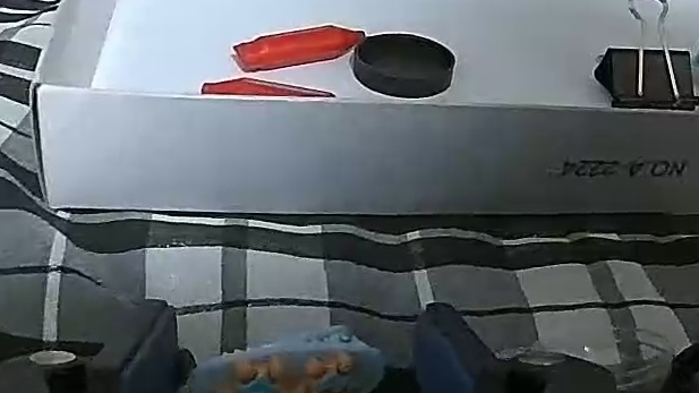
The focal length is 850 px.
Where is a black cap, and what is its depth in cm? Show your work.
Location: (403, 67)
Opposite edges: (352, 57), (453, 74)
Size in the image = √((453 − 352)² + (74 − 57)²) = 102 px
Actual size ≈ 3.4 cm
Distance = focal length × actual size / size in the image = 850 × 3.4 / 102 = 28.3 cm
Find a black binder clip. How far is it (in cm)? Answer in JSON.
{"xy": [647, 73], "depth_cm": 27.4}
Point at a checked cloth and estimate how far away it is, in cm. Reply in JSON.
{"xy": [262, 265], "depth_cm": 19.6}
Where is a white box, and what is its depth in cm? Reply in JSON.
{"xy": [488, 163], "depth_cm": 21.0}
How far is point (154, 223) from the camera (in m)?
0.206
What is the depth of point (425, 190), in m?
0.213
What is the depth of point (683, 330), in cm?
18.2
